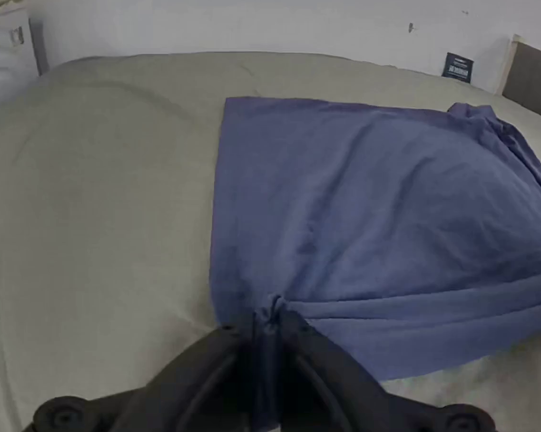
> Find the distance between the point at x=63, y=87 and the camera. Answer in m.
0.546
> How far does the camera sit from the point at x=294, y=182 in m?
0.284
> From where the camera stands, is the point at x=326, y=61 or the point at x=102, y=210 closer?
point at x=102, y=210
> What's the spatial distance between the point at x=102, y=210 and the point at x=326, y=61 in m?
0.858
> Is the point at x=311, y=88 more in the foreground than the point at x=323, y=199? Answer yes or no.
No.
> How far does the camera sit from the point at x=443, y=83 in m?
0.822
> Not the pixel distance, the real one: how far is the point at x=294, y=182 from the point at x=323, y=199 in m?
0.036
